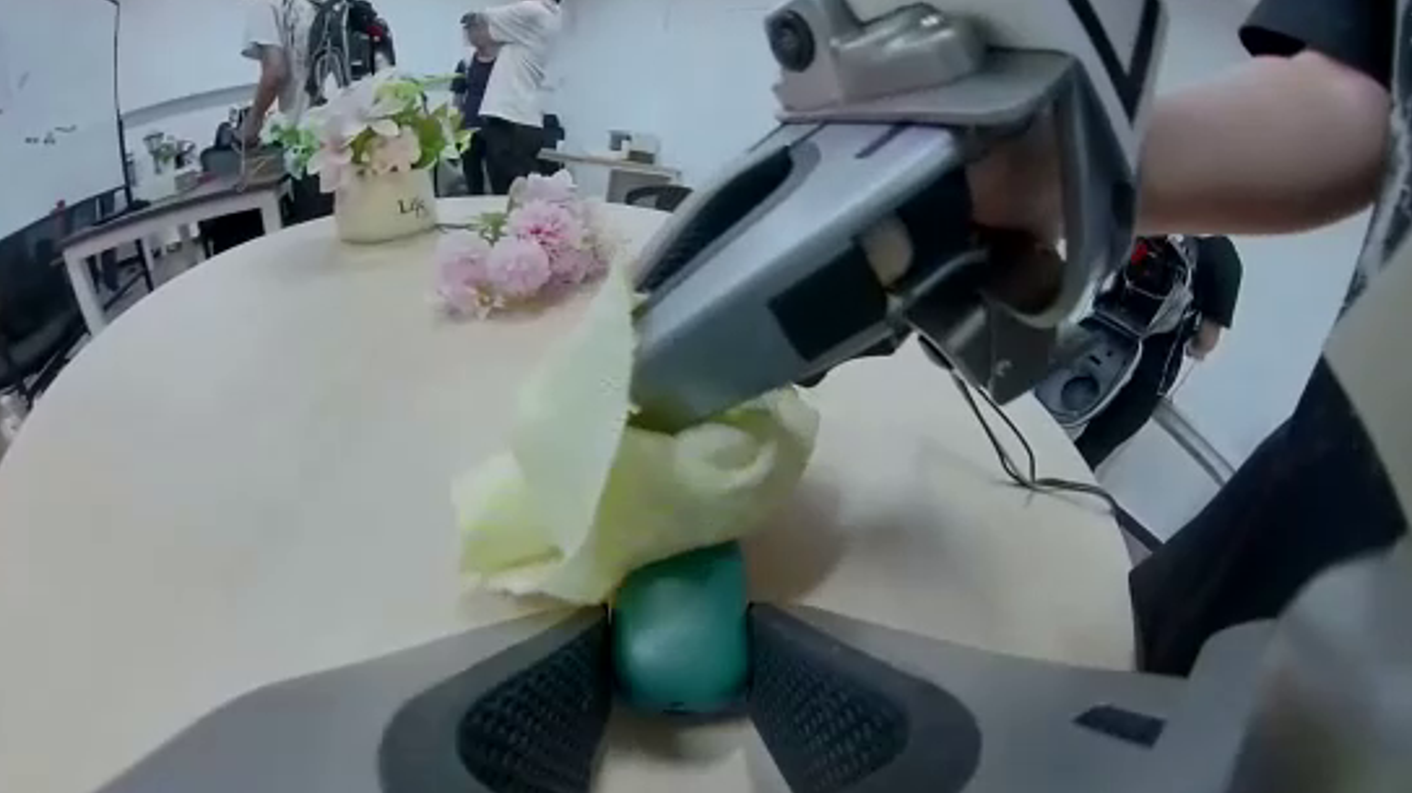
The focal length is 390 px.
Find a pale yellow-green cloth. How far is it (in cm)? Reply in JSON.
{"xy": [617, 479], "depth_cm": 9.1}
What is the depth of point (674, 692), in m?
0.070
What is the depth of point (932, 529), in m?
0.168
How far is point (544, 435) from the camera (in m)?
0.089
